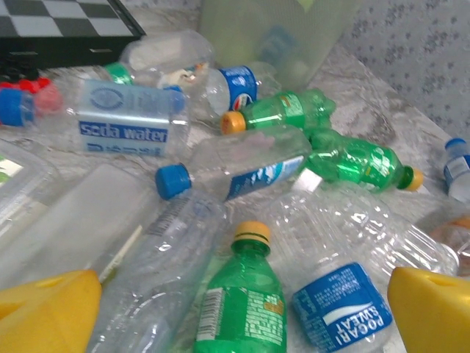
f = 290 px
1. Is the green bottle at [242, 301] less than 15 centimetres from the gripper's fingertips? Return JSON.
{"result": true}
